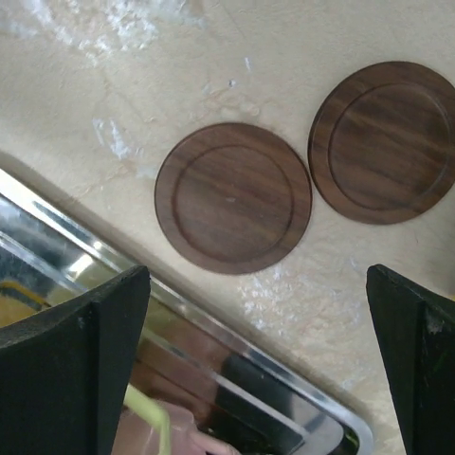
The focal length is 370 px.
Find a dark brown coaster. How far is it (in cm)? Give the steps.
Location: (390, 135)
Edge pixels: (350, 218), (426, 67)
Apparent size = sqrt((426 - 350)**2 + (218 - 67)**2) = 169 px
True size ~ 9.0 cm
Distance from the camera = focal length * true size / apparent size = 370 * 9.0 / 169 = 19.7 cm
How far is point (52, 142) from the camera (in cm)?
20.4
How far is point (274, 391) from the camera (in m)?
0.268
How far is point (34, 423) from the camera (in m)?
0.074
